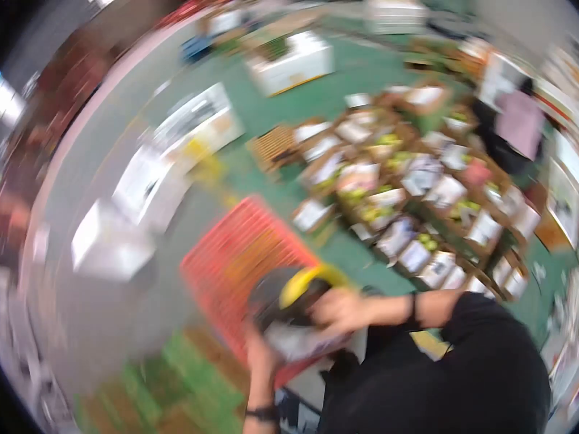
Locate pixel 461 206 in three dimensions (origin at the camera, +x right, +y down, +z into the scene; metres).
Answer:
(0.804, -0.053, 0.820)

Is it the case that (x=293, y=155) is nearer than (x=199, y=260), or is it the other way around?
(x=199, y=260)

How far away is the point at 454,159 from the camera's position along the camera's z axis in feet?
2.874

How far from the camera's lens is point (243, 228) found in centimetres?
74.2

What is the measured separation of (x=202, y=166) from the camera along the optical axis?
1539mm

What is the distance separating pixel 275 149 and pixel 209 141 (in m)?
0.563

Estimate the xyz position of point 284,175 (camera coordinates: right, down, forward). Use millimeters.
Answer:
(-34, -259, 1390)

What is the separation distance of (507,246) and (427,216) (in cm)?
79.8

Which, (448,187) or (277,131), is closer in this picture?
(448,187)

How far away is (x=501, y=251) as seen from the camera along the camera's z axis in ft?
2.879

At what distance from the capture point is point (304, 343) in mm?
421

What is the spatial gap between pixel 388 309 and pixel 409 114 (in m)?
0.962

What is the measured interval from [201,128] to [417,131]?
1.373 m

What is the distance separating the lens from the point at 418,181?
0.874 m

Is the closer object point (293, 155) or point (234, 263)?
point (234, 263)

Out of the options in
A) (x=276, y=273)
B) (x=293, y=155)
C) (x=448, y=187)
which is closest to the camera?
(x=276, y=273)

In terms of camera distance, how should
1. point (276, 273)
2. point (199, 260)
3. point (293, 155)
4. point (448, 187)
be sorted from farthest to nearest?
1. point (293, 155)
2. point (448, 187)
3. point (199, 260)
4. point (276, 273)

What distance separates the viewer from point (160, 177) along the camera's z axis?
1345mm

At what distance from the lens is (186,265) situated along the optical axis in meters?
0.779

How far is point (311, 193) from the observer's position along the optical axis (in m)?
1.098

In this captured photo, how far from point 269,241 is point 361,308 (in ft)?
1.334

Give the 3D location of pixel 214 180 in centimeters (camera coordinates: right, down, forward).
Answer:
(-54.6, -25.9, 153.3)

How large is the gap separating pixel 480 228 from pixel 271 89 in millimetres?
1829
